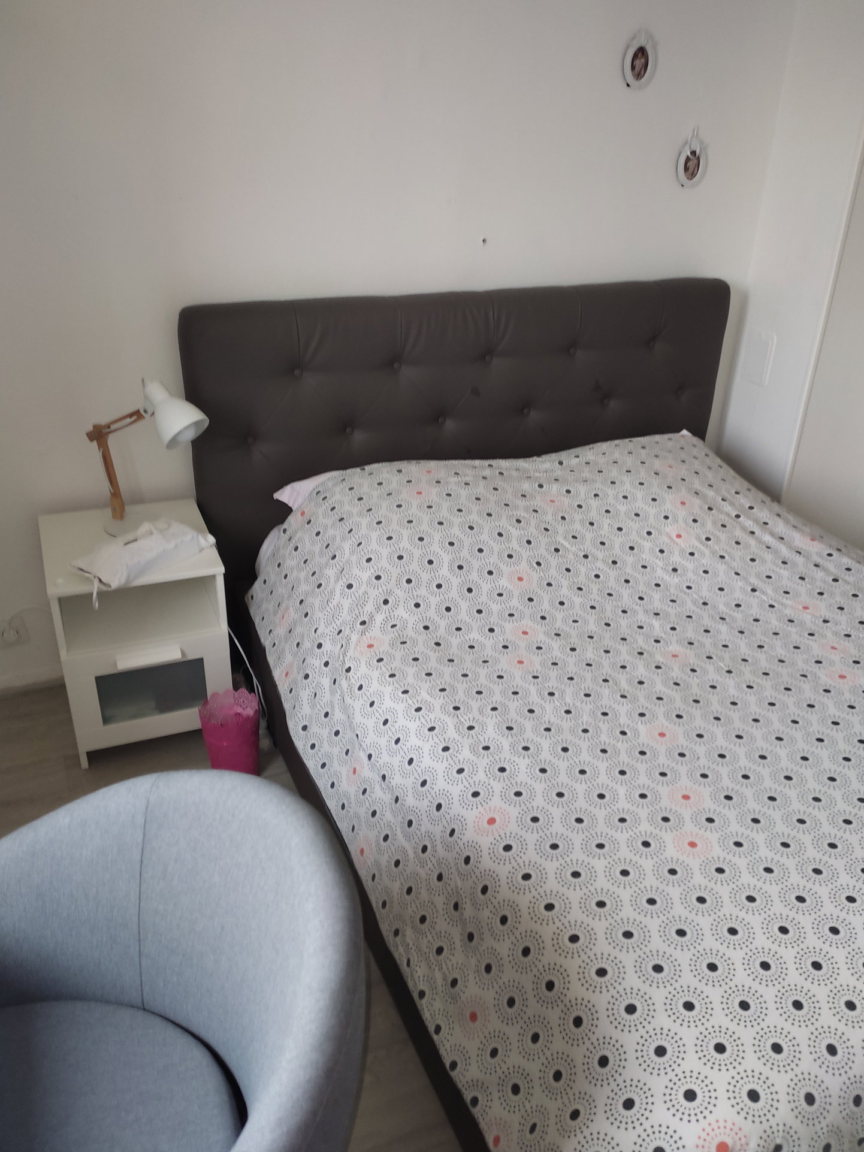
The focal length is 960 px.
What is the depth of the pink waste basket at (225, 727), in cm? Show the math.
Edges: (229, 688), (228, 770)
Real size ~ 20.4 cm
Size in the image = sqrt((229 - 228)**2 + (770 - 688)**2) = 82 px
Depth = focal length * real size / size in the image = 960 * 20.4 / 82 = 238.8 cm
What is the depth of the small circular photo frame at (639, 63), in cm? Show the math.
Edges: (646, 31), (633, 88)
Real size ~ 15.6 cm
Size in the image = sqrt((646 - 633)**2 + (88 - 31)**2) = 58 px
Depth = focal length * real size / size in the image = 960 * 15.6 / 58 = 258.2 cm
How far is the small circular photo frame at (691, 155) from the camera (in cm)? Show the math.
Edges: (693, 129), (693, 187)
Real size ~ 16.6 cm
Size in the image = 187 - 129 = 58 px
Depth = focal length * real size / size in the image = 960 * 16.6 / 58 = 274.8 cm
